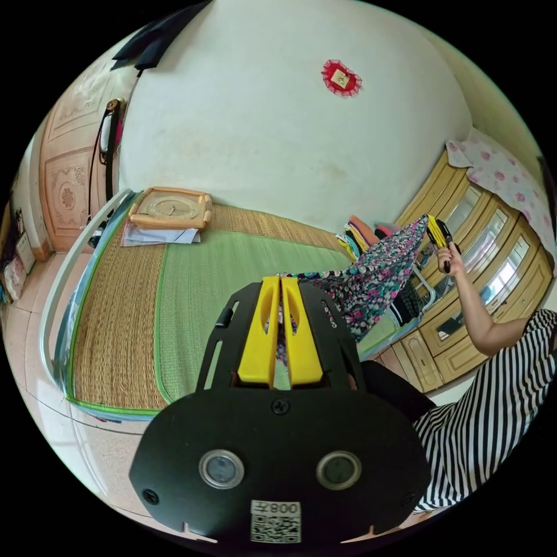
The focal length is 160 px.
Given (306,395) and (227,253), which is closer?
(306,395)

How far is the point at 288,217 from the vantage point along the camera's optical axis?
1.113m

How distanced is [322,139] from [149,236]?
1.026 meters

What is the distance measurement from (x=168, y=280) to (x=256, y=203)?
2.401ft

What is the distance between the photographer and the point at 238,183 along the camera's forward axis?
2.653ft

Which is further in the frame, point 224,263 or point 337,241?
point 337,241

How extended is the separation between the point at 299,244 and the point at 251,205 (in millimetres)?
389

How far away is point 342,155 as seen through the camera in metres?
0.829

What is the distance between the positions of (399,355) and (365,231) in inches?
55.14

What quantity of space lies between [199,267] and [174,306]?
0.179m

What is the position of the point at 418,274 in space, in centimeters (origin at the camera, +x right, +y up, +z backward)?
(134.0, 9.4, -127.4)

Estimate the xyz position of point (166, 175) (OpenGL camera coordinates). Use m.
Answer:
(-0.596, 0.563, -0.616)

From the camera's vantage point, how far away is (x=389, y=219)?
143.2 centimetres

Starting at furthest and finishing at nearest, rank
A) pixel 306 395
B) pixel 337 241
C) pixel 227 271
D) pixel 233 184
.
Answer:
pixel 337 241, pixel 233 184, pixel 227 271, pixel 306 395

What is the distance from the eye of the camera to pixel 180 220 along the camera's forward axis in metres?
0.550

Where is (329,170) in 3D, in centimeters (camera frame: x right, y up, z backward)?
(32.1, 74.4, -90.5)

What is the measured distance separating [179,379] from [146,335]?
0.461 ft

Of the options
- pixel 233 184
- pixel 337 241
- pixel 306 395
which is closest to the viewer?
pixel 306 395

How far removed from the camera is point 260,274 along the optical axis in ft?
2.127

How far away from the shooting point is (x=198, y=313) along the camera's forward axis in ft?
1.413

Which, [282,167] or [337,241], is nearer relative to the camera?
[282,167]

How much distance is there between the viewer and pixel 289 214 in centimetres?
109.6

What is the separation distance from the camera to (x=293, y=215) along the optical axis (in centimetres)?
111.0
